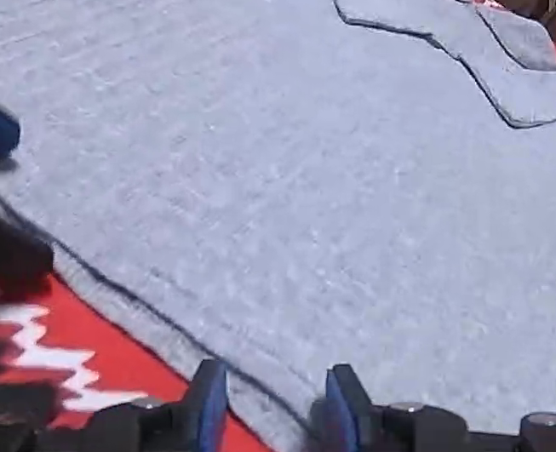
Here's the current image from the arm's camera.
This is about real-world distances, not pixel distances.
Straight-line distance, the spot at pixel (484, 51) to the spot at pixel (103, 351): 0.354 meters.
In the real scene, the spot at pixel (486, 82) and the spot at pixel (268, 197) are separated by 0.218 meters, point to point.
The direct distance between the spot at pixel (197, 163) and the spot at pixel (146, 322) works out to 0.075 meters.
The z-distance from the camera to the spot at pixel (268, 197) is 0.238 meters.
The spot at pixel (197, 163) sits 0.237 meters from the camera.
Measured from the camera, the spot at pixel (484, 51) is 0.421 meters away.
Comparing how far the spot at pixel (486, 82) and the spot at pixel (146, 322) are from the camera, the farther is the spot at pixel (486, 82).
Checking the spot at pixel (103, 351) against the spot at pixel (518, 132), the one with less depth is the spot at pixel (103, 351).
